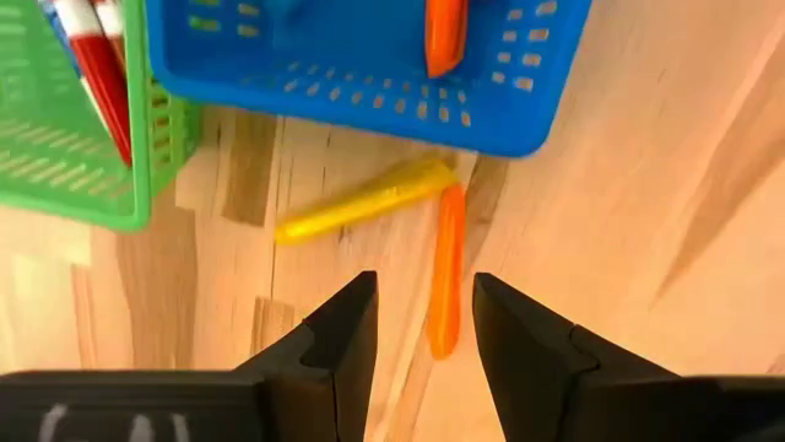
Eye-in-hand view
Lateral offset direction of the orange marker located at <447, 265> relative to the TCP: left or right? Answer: right
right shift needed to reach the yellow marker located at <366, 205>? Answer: no
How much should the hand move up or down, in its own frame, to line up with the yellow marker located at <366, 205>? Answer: up by 0.3 cm
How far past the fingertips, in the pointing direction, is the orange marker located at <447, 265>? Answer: roughly 7.3 cm
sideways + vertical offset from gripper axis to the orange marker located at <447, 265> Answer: right by 1.4 cm, then down by 2.6 cm
